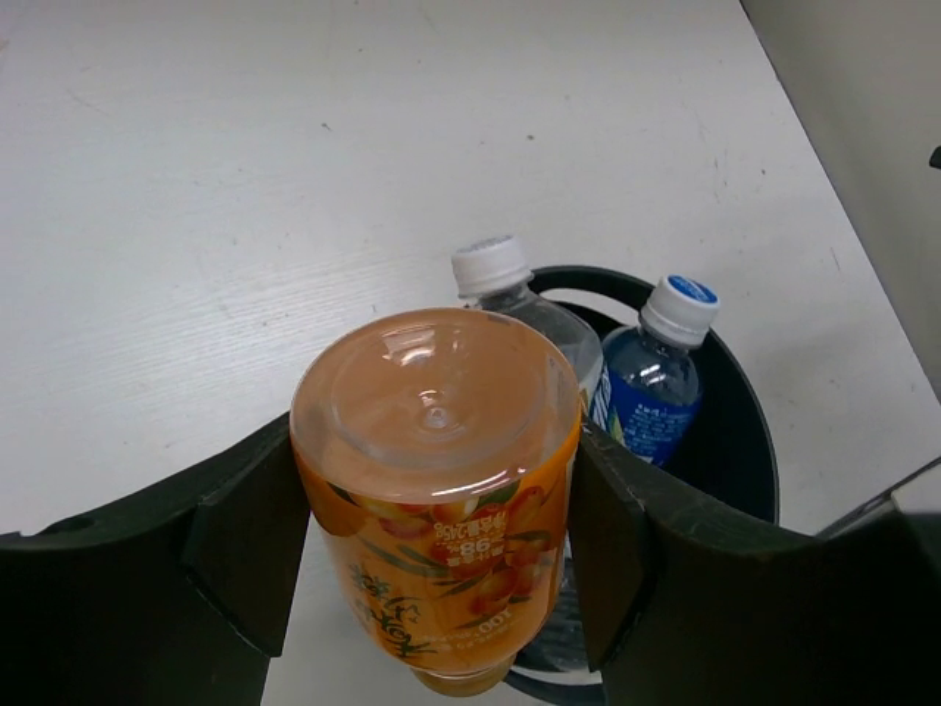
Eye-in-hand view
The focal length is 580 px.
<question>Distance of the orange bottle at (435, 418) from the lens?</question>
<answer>Somewhere near 124 mm.</answer>
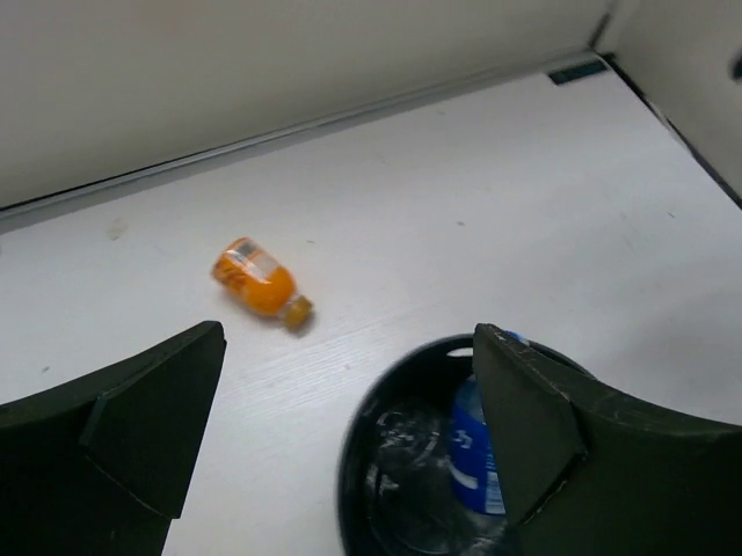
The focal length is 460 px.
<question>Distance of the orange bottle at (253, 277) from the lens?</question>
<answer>Somewhere near 512 mm.</answer>
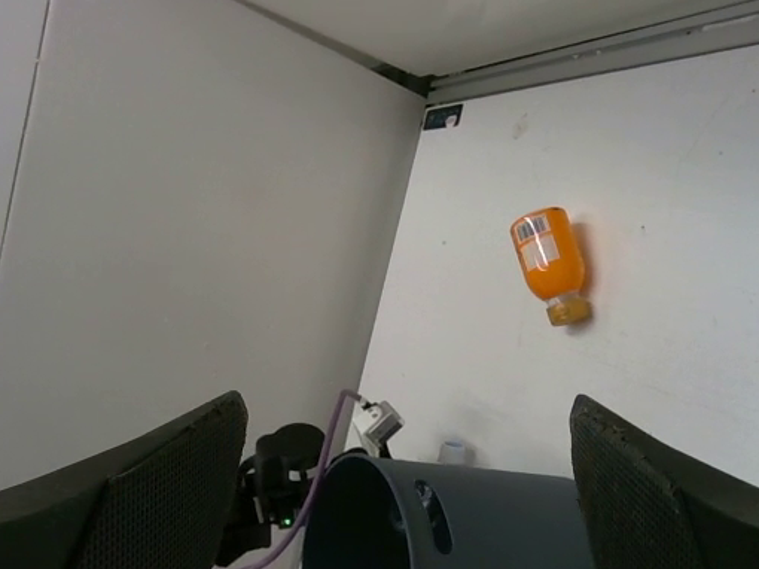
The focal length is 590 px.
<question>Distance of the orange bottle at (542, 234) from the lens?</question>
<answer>Somewhere near 601 mm.</answer>
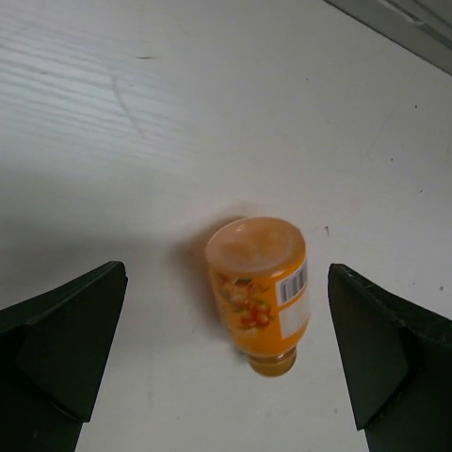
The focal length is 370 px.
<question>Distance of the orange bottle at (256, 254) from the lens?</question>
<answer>Somewhere near 219 mm.</answer>
